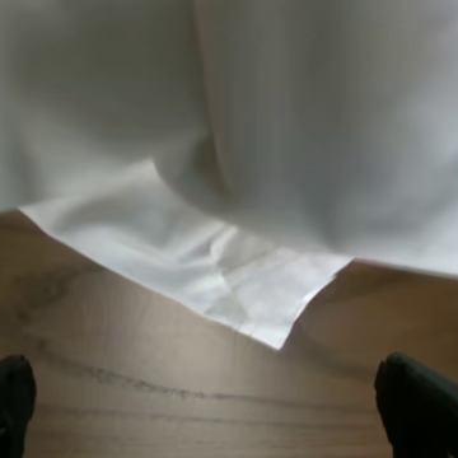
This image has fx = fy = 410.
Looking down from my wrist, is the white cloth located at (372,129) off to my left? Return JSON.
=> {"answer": false}
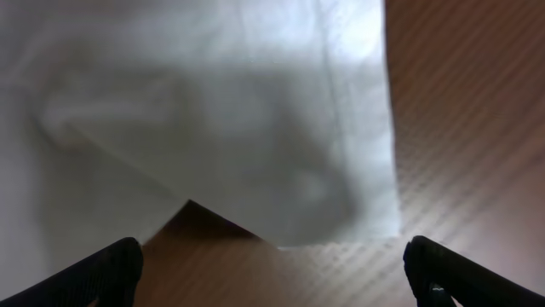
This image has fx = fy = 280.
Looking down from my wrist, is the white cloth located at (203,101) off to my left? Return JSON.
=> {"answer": true}
